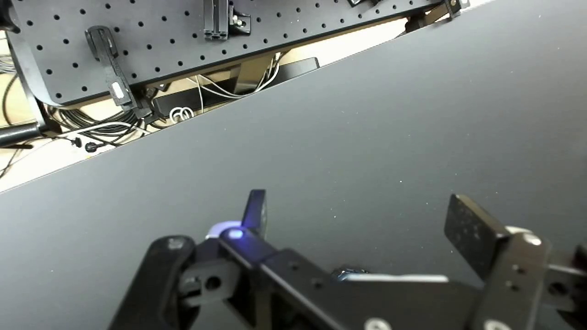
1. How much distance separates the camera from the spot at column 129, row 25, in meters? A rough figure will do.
0.45 meters
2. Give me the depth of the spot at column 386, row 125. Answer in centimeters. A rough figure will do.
53 centimeters
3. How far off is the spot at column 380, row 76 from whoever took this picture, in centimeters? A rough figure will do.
53 centimeters
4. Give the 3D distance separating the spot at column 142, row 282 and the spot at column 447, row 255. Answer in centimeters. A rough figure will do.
56 centimeters
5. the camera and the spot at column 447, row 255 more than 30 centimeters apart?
yes
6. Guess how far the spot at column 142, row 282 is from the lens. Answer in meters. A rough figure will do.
0.09 meters
